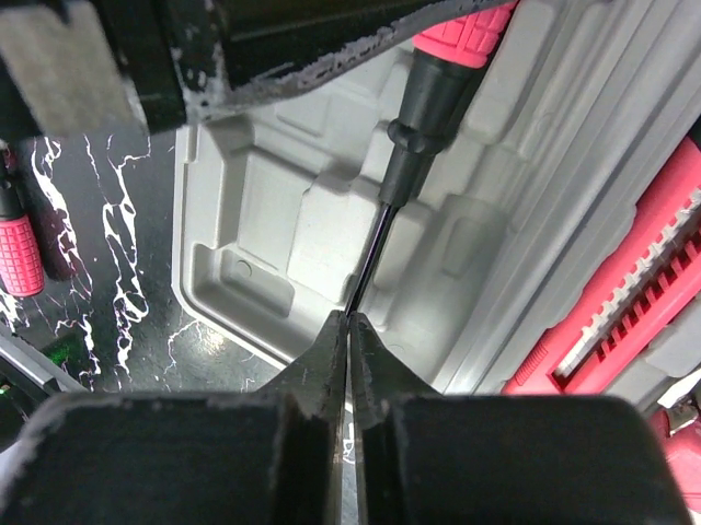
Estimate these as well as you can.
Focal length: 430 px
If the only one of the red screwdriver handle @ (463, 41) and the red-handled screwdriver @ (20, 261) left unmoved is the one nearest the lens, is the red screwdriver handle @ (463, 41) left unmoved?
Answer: Yes.
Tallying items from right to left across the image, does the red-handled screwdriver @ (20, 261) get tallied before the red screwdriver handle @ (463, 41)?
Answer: No.
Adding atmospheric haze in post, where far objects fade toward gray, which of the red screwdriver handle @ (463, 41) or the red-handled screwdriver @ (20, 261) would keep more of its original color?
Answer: The red screwdriver handle.
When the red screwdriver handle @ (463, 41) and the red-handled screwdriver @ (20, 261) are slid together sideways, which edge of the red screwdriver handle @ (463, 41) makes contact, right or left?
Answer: Left.
